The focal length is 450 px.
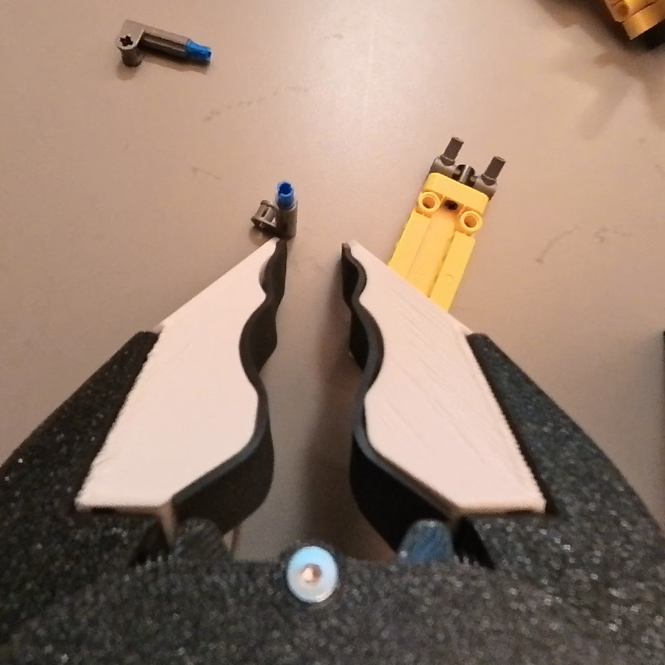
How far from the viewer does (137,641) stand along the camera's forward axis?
5.0cm

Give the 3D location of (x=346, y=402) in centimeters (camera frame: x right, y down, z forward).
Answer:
(0.4, 2.2, 15.0)

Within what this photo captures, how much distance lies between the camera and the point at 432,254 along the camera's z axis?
15.7 cm

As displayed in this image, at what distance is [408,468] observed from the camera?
0.233 feet

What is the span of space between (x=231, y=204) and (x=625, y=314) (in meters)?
0.15

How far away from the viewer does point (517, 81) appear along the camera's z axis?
0.571 feet

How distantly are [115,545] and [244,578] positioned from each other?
0.02 meters

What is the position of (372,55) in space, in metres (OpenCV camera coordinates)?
(0.016, -0.111, 0.169)

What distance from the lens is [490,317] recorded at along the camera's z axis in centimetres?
15.9

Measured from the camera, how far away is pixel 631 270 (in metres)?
0.17

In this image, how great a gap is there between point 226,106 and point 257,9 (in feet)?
0.15

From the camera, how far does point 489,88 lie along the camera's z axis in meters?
0.17

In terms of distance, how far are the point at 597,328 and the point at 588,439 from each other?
0.339ft

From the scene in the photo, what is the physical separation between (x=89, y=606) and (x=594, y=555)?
6.1 centimetres

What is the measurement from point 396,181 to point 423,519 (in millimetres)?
125

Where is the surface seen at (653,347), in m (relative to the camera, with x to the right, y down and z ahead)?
(0.114, 0.004, 0.163)

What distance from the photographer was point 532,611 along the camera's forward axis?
5.3cm

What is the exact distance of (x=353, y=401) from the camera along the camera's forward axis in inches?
5.92
